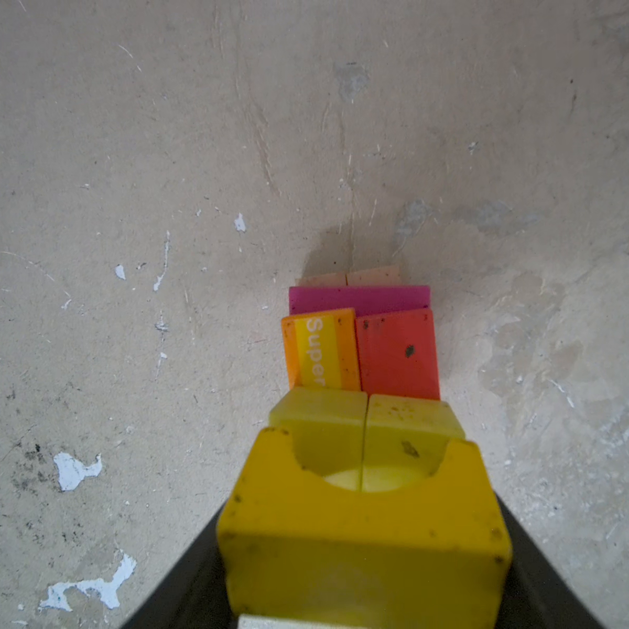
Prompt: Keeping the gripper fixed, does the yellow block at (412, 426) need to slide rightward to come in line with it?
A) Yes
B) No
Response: B) No

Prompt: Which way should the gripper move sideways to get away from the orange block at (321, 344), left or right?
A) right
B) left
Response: A) right

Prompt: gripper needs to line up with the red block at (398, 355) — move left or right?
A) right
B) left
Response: A) right

